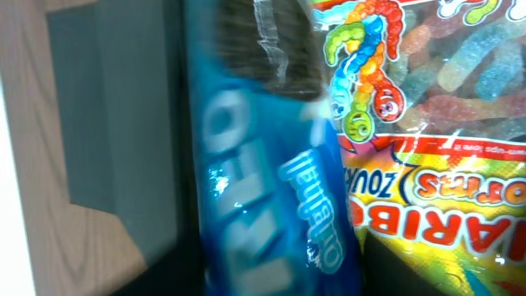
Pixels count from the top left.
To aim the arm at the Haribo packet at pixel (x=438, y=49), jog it 7.6 centimetres right and 5.3 centimetres up.
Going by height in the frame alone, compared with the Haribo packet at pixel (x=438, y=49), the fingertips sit lower.
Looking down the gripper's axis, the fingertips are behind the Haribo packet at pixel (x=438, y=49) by 6.6 centimetres.
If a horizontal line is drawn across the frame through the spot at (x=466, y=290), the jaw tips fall above it.
